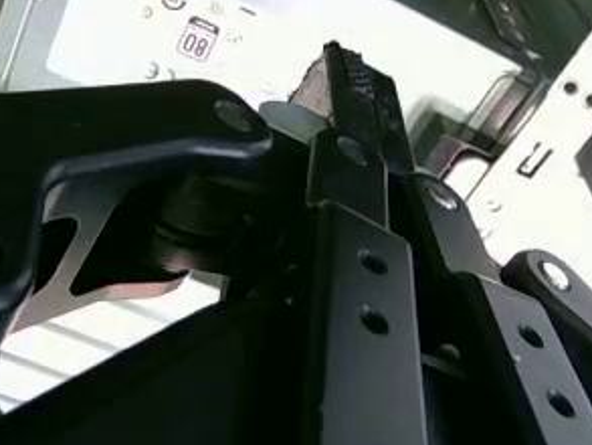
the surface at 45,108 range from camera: 10 cm
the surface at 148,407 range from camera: 7 cm
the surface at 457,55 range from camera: 21 cm
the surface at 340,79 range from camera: 15 cm
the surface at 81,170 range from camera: 9 cm
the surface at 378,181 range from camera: 12 cm
